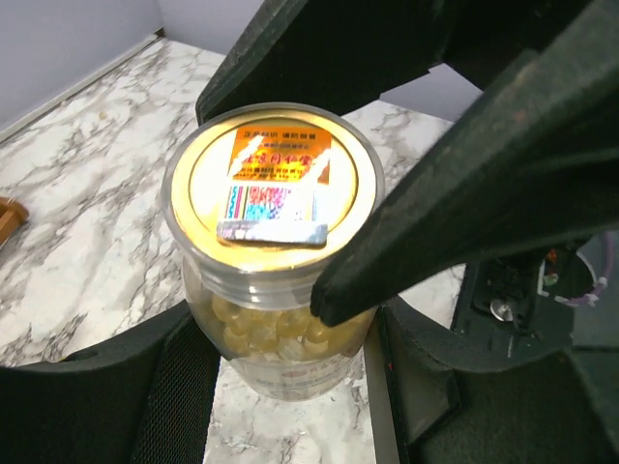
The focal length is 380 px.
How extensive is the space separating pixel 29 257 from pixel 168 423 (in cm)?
49.4

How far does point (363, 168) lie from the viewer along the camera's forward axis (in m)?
0.067

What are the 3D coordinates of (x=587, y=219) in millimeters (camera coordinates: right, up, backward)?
(53, 3, -73)

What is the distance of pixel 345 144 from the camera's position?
0.070m

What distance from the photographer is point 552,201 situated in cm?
6.7

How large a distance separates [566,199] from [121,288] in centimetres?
46.5

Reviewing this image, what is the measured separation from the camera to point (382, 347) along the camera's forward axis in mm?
101

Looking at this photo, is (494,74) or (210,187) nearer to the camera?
(210,187)

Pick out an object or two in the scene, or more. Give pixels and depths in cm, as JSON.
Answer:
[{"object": "round amber translucent jar", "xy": [280, 334], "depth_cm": 8.5}]

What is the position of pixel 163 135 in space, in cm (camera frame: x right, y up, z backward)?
(-24.0, 16.3, -60.9)

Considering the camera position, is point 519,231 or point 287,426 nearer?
point 519,231

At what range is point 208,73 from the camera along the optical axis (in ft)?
2.375

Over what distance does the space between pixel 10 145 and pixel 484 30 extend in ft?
2.333

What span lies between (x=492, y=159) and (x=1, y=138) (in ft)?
2.504

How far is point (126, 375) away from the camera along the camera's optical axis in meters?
0.063

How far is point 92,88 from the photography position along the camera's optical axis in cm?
68.2

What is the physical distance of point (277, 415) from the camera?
0.366 m
